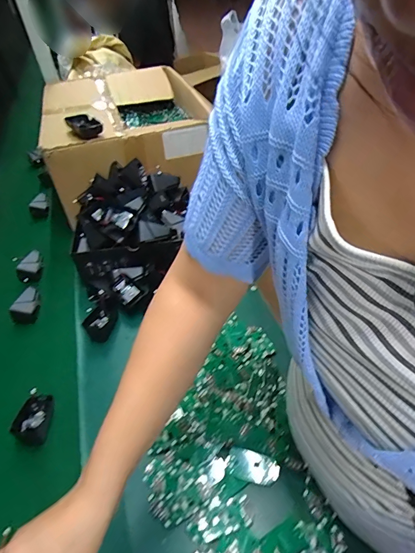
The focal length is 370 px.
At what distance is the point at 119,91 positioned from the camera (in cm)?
103.7

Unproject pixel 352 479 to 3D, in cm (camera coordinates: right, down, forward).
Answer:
(13.0, 18.2, 33.0)

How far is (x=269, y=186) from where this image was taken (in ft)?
0.78

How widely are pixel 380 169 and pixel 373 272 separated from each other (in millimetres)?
53

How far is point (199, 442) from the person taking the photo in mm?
502

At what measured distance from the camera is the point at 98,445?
0.31 meters

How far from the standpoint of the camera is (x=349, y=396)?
0.822 feet

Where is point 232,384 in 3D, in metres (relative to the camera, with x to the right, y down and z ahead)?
(0.036, 0.158, 0.538)

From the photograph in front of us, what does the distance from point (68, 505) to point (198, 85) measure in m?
2.45

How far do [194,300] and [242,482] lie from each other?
271 millimetres

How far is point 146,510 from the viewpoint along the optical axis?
1.493ft

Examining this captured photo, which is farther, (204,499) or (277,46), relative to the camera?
(204,499)

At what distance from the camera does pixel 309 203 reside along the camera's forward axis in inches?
8.42

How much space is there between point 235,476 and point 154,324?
0.846 feet

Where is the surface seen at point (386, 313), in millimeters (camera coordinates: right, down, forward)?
(100, 21, 206)

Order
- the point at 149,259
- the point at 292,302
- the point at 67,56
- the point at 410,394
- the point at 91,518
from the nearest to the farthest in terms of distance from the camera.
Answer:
the point at 410,394, the point at 292,302, the point at 91,518, the point at 149,259, the point at 67,56

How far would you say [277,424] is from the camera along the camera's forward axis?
504 mm

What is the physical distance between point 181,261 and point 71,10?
6.826 ft

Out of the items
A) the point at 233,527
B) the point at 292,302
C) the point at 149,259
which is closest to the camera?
the point at 292,302

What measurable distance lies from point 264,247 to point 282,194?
8.3cm

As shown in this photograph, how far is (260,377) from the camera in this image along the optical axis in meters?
0.55

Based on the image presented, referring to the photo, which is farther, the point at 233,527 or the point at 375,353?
the point at 233,527

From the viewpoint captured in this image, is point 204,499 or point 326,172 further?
point 204,499
